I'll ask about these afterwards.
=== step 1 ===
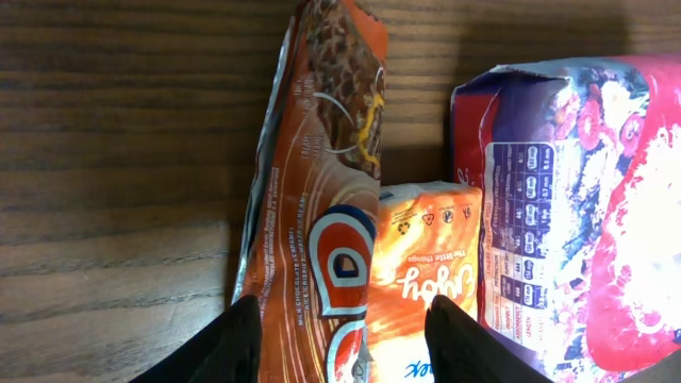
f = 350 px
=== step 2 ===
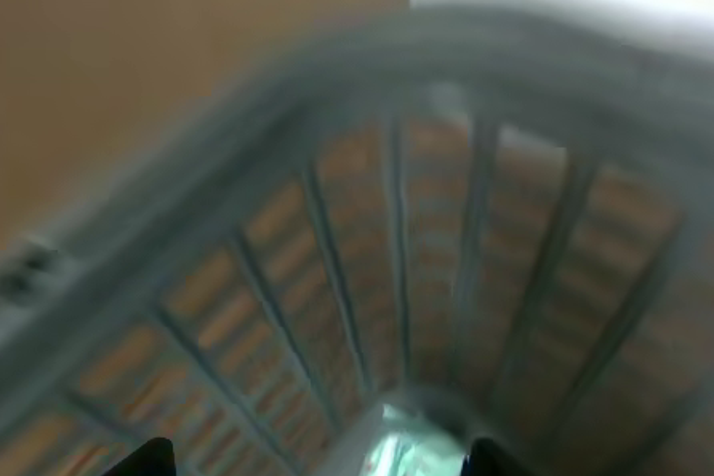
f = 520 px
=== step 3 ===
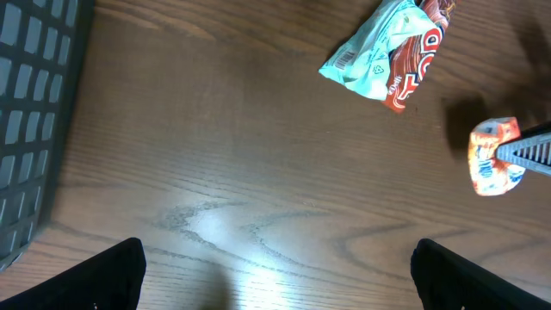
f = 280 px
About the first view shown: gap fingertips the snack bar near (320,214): 1 inch
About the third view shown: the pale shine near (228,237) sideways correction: 2 inches left
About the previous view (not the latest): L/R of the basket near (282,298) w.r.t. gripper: left
